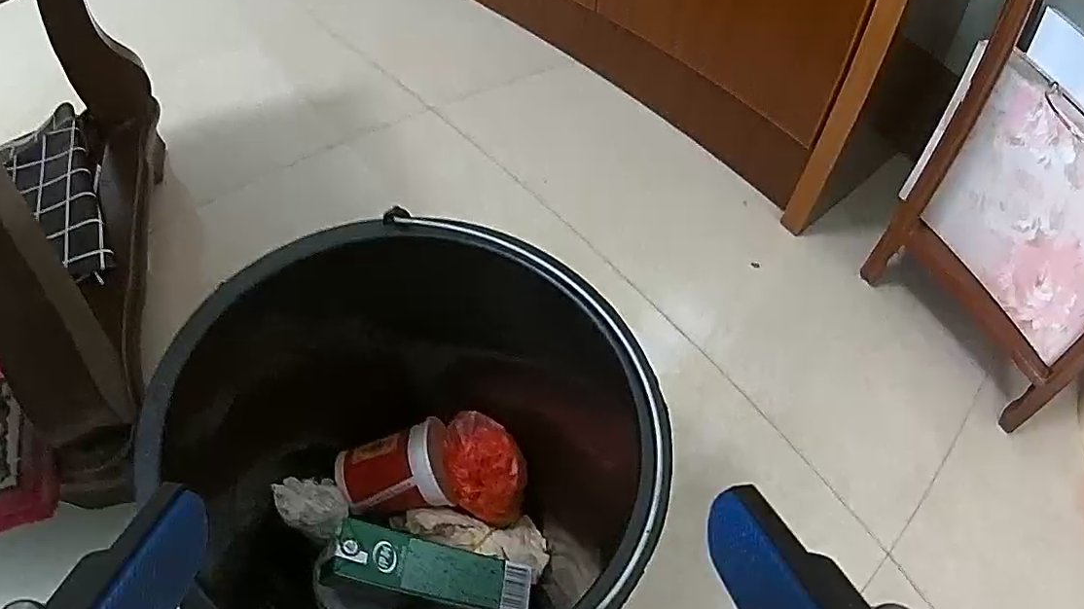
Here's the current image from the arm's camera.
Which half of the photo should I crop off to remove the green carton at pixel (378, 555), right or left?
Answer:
Left.
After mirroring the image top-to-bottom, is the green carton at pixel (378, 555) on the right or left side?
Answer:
Left.
